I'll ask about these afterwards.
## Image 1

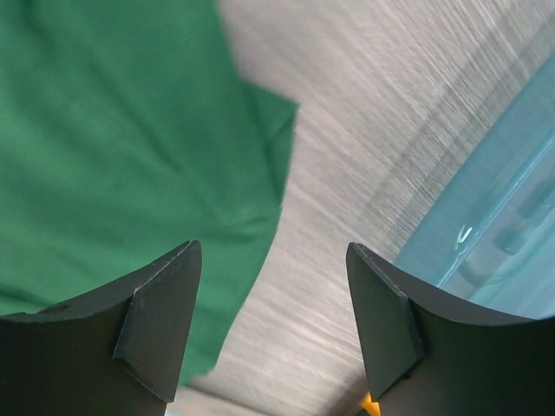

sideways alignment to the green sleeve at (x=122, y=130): 3.3 inches left.
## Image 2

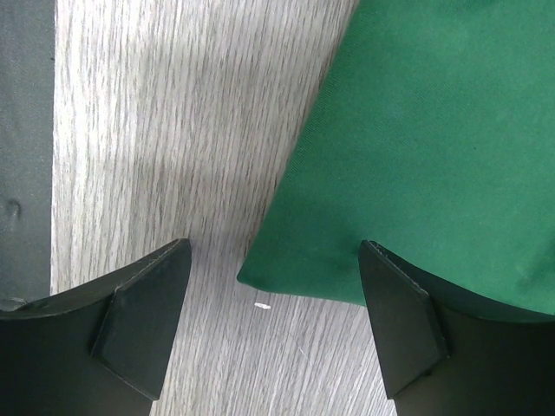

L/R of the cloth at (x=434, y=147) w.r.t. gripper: Right.
